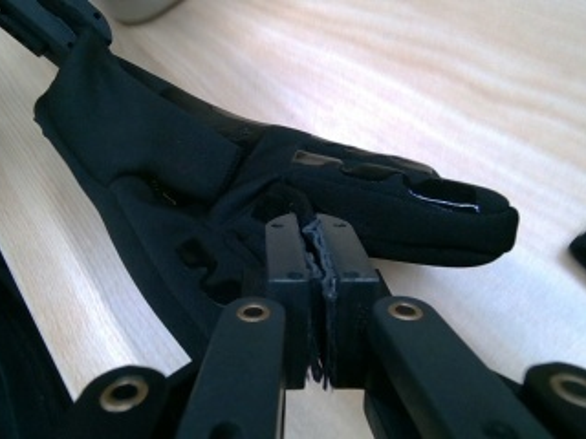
### I'm trying to tell which is farther from the camera, the point at (389, 125) or the point at (502, 368).
point at (389, 125)

### whether the point at (79, 192) is farther from the viewer than the point at (552, 236)
True or false?
true

### Need the closer of the point at (303, 291) and the point at (238, 24) to the camera.
point at (303, 291)

### What's the depth of the point at (22, 280) in this frame? Answer in m. Roughly is fine.
0.19

### Not the pixel distance, the real one: how far is the point at (79, 192) from the point at (22, 280)? Answer in m. Roughly is fine.
0.05

